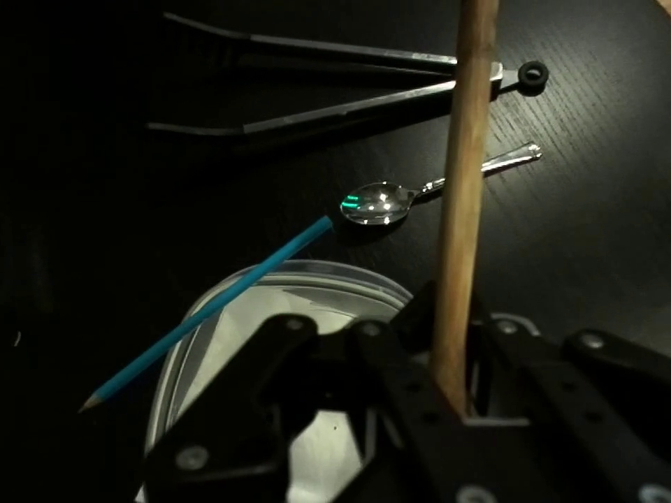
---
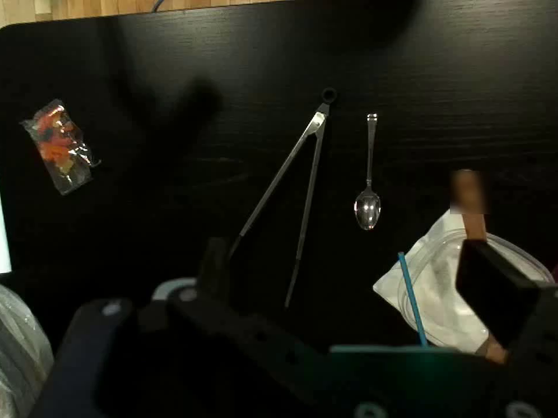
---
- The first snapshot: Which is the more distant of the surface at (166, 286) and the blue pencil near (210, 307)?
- The surface at (166, 286), by depth.
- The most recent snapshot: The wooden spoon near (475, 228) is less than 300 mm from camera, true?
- no
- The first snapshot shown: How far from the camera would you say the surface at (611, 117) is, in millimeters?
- Maybe 397 mm.
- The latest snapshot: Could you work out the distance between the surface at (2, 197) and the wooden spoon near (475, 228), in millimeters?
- Around 769 mm.
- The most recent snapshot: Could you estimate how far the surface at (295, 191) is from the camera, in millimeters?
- That's 643 mm.
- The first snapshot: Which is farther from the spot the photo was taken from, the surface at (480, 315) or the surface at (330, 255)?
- The surface at (330, 255) is deeper.
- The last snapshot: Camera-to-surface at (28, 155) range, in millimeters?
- The depth is 723 mm.
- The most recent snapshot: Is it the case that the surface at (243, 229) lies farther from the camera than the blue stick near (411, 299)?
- yes
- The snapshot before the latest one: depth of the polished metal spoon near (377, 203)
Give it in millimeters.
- Depth: 391 mm.
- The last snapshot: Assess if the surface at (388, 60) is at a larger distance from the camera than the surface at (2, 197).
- no
